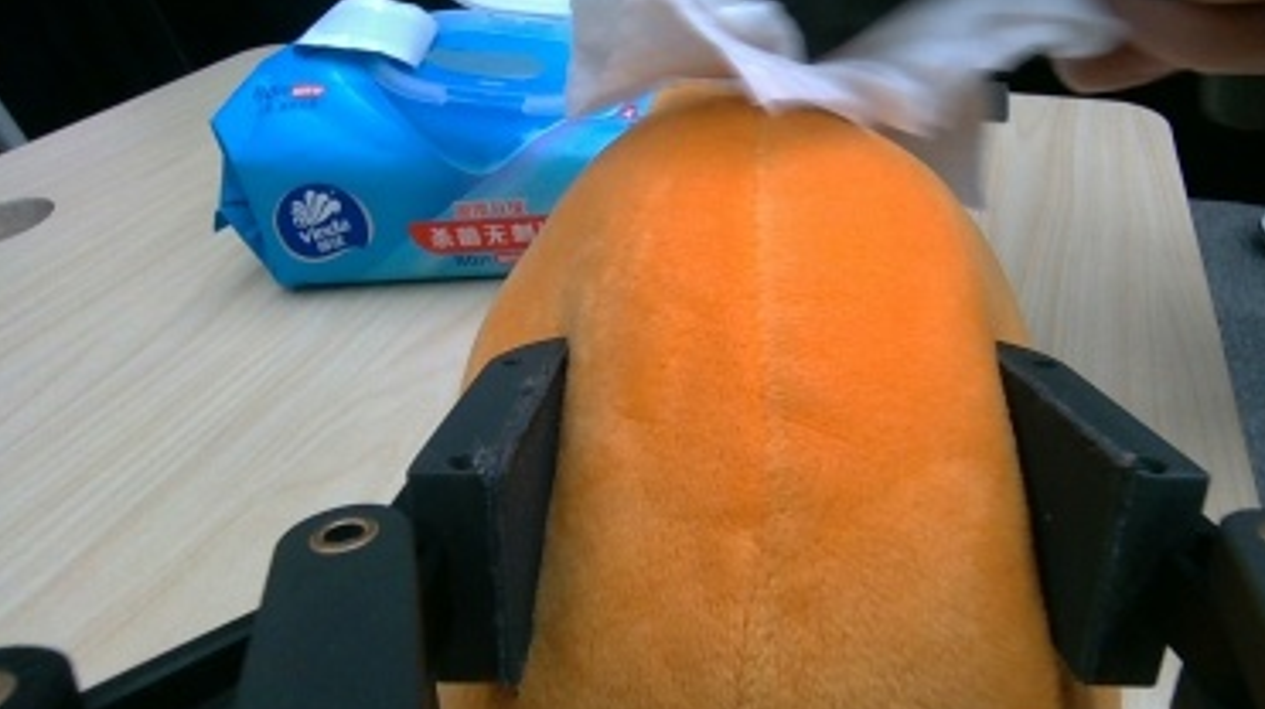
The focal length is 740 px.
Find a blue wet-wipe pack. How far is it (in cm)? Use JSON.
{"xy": [397, 165], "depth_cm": 25.0}
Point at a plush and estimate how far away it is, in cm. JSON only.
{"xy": [789, 605], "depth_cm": 7.1}
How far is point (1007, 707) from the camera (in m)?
0.071
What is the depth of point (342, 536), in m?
0.067
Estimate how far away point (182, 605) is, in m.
0.183
